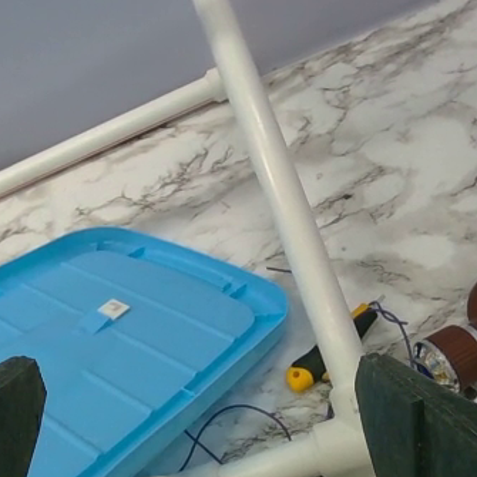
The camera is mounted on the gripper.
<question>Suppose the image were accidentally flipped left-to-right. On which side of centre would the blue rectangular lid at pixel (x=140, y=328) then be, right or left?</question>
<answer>right</answer>
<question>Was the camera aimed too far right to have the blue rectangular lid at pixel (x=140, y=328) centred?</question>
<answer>yes</answer>
